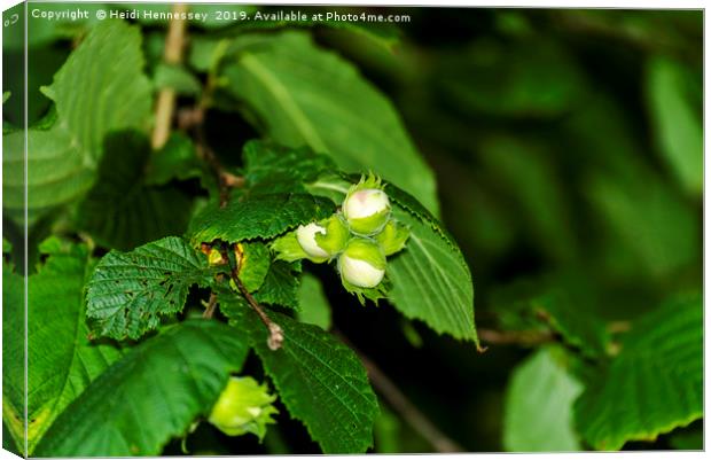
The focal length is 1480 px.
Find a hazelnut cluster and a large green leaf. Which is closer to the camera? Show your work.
Hazelnut cluster: pixel (351, 236), depth ~ 49.7 cm
Large green leaf: pixel (149, 394), depth ~ 44.7 cm
Compare the depths: 44.7 < 49.7
Answer: large green leaf
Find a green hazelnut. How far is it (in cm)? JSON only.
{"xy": [243, 407], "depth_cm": 47.8}
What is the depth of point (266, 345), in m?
0.468
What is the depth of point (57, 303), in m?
0.549
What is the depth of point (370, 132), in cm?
68.5
